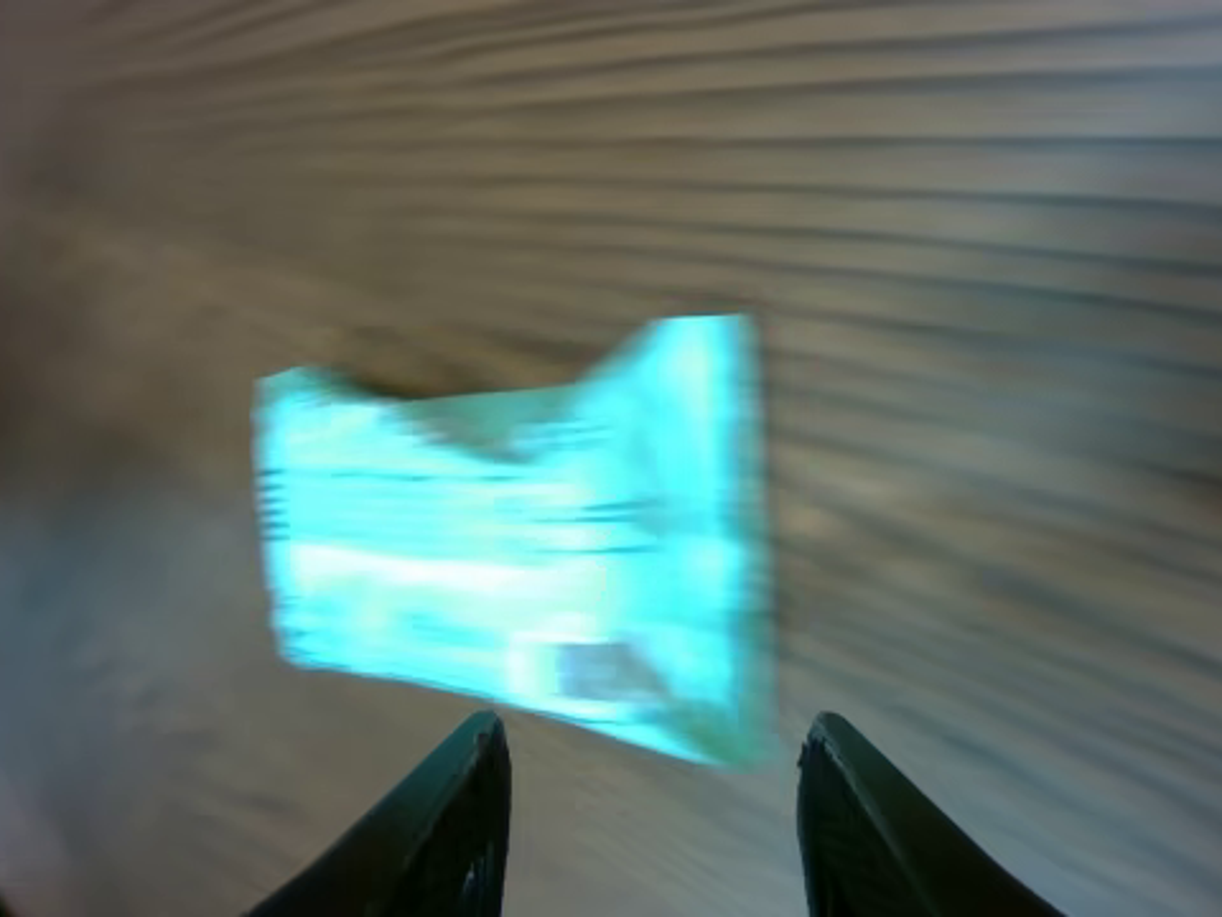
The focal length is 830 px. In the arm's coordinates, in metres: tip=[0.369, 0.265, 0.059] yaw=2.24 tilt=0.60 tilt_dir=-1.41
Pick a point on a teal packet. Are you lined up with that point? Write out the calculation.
Teal packet: pixel (518, 556)
Going straight down, the gripper lands at: (837, 600)
Offset right in the image ≈ -0.070 m
Offset up in the image ≈ 0.000 m
Image right, in the arm's axes = (cos(yaw), sin(yaw)) = (cos(2.24), sin(2.24)) = (-0.620, 0.784)
Image up, in the arm's axes = (-sin(yaw), cos(yaw)) = (-0.784, -0.620)
Move = offset right × image right + offset up × image up = -0.070 × (-0.620, 0.784) + 0.000 × (-0.784, -0.620) = (0.043, -0.055) m
Target = tip + move = (0.369, 0.265) + (0.043, -0.055) = (0.412, 0.210) m
Distance to move = √(0.043² + (-0.055)²) = 0.070 m
Lined up (within 0.02 m)? 0.070 ≥ 0.02, so no
